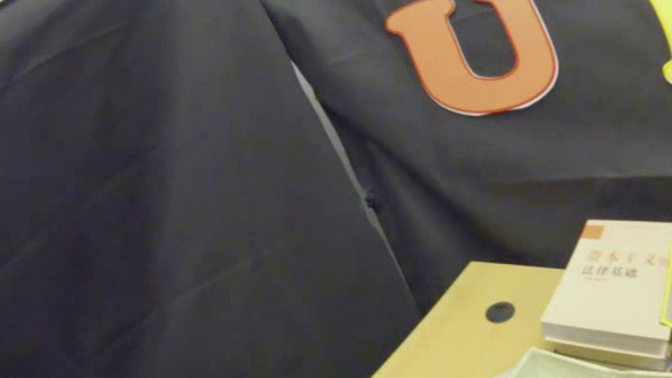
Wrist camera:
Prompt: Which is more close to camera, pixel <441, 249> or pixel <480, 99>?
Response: pixel <480, 99>

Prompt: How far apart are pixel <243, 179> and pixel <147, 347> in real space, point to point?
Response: 0.539 meters

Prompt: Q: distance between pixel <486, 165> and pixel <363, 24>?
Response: 0.480 meters

